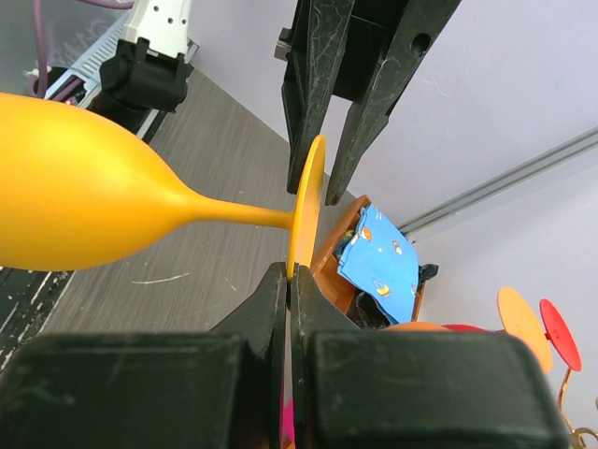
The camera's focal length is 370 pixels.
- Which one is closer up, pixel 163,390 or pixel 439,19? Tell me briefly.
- In the comparison between pixel 163,390 and pixel 439,19, the closer to the camera is pixel 163,390.
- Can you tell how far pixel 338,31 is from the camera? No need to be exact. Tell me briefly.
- The range from the camera to pixel 338,31 is 16cm.
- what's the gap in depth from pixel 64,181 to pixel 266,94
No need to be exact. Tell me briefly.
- Relative to the camera, pixel 266,94 is deeper than pixel 64,181 by 66cm.
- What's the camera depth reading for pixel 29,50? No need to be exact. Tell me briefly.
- Seen from the camera, pixel 29,50 lies at a depth of 48cm.
